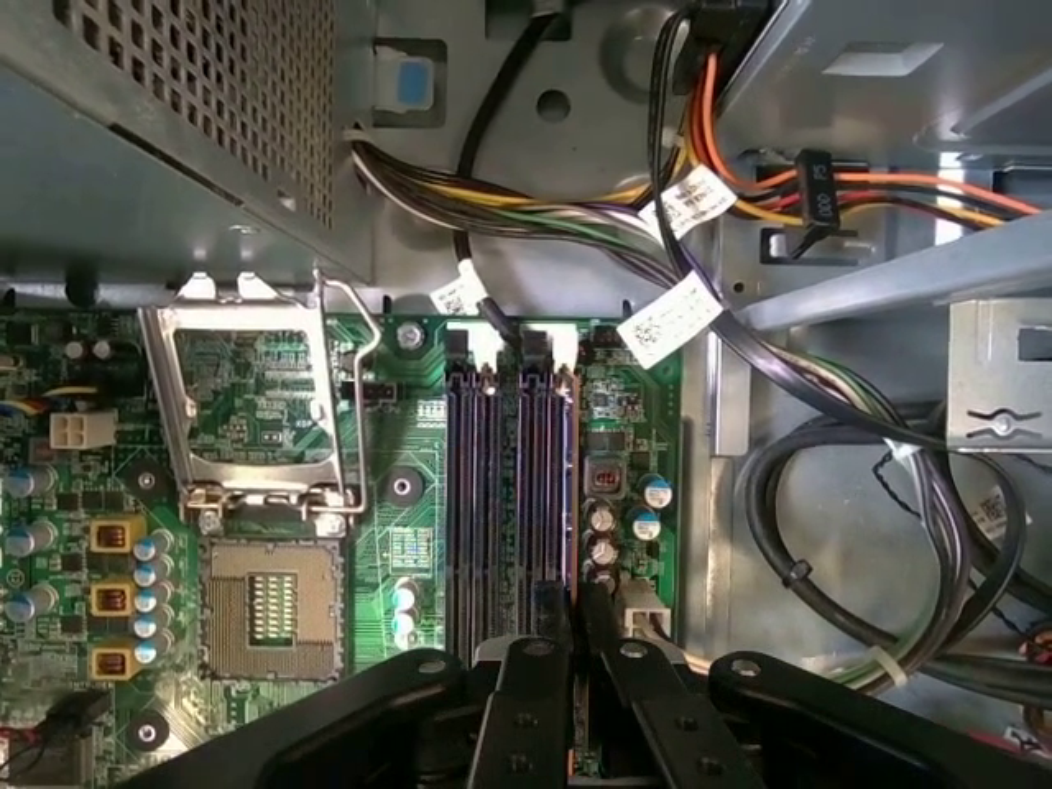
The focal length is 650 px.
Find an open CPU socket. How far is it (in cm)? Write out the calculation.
Pixel: (272, 617)
Edge pixels: (203, 609), (341, 609)
Span in pixels = 341 − 203 = 138 px
Physical span ≈ 4.0 cm
Distance = focal length × physical span / span in pixels = 650 × 4.0 / 138 = 18.8 cm
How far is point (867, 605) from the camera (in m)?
0.21
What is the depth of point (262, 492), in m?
0.18
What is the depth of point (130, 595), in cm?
18.3
